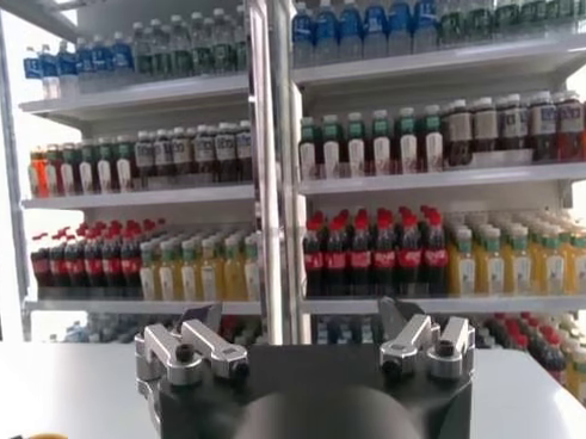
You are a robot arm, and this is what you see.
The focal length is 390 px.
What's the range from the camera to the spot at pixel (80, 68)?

Looks like 133.8 cm.

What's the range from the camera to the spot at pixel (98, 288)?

Looks like 132.5 cm.

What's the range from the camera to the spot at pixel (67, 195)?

Looks like 134.6 cm.

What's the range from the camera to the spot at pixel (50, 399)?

Looks like 54.4 cm.

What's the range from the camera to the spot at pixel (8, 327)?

Looks like 210.9 cm.

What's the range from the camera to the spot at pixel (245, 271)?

Looks like 120.8 cm.

